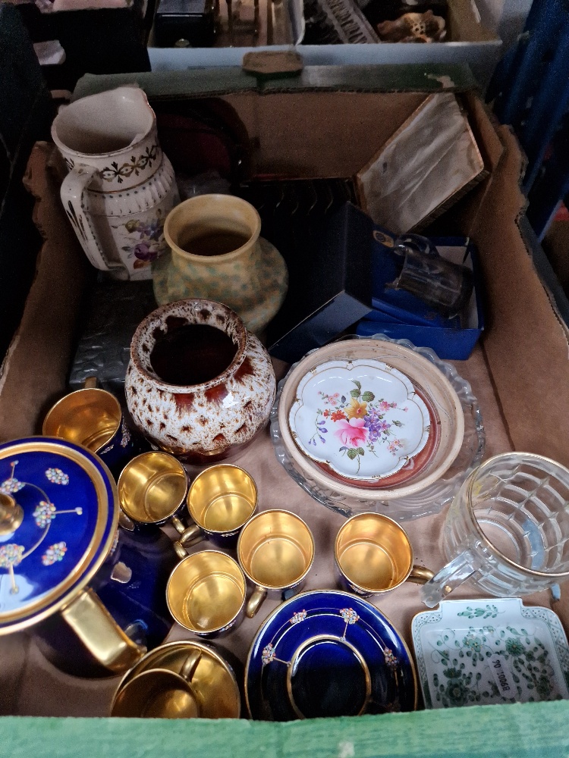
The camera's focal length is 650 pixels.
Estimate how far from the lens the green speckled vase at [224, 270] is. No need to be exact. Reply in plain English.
602 millimetres, roughly.
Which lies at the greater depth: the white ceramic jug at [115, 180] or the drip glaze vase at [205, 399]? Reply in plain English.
The white ceramic jug, I'd say.
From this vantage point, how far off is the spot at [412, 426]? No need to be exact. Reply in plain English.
Somewhere near 623 millimetres.
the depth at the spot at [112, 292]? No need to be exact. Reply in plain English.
The camera is 703 millimetres from the spot at [112, 292].
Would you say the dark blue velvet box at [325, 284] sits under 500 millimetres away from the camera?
no
